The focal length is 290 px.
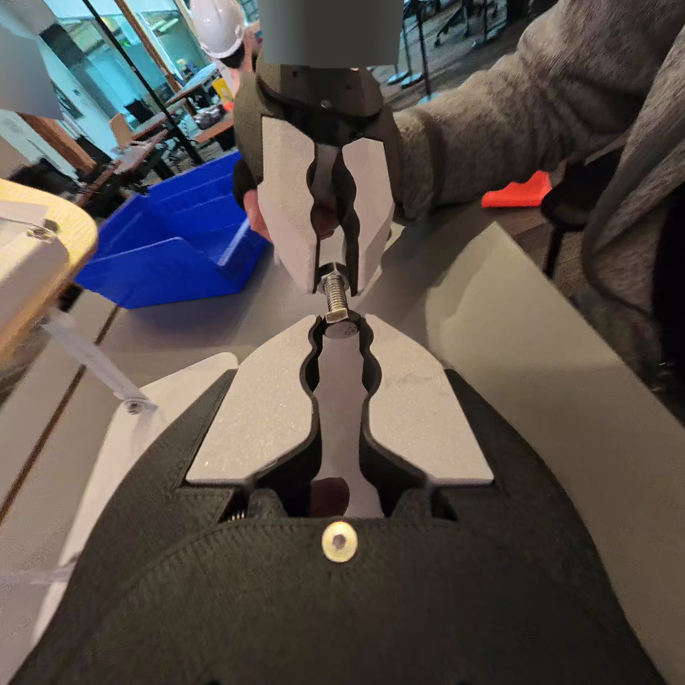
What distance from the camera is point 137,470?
0.210 ft

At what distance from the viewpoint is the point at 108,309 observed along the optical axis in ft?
1.758

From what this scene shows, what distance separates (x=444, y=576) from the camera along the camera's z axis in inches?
1.78

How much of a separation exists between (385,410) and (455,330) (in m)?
0.180

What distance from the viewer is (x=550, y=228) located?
1.282 metres

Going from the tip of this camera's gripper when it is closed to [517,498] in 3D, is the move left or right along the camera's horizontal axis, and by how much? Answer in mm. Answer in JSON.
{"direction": "right", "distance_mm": 36}

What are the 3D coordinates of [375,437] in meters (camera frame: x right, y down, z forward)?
(0.008, 0.024, 0.072)

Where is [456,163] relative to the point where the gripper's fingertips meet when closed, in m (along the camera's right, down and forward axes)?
(0.114, -0.169, 0.145)

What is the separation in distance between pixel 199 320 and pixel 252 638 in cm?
40.5

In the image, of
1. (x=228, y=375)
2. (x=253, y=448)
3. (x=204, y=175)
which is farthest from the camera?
(x=204, y=175)

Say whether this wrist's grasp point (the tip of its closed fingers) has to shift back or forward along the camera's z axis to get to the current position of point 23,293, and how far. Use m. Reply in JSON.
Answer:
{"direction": "forward", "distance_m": 0.028}

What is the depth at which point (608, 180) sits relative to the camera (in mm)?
297

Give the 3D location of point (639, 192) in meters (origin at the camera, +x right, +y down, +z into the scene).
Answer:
(0.202, -0.102, 0.195)

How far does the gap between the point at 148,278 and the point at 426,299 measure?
0.367 meters

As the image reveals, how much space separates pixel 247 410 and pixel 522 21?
180.02 inches

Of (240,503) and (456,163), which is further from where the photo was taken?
(456,163)

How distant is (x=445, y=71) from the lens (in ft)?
9.399

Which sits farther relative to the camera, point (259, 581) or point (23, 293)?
point (23, 293)

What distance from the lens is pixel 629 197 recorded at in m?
0.199

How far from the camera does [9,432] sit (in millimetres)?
410

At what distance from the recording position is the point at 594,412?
0.559 feet

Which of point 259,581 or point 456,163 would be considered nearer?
point 259,581

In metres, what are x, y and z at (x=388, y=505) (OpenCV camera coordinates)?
(0.029, 0.103, 0.181)

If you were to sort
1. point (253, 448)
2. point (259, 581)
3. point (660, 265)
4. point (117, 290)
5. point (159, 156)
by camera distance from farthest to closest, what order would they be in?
point (159, 156) → point (117, 290) → point (660, 265) → point (253, 448) → point (259, 581)

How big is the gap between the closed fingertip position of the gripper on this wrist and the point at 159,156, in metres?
3.987

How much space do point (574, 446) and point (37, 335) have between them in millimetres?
4272

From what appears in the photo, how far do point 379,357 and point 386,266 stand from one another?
0.781 ft
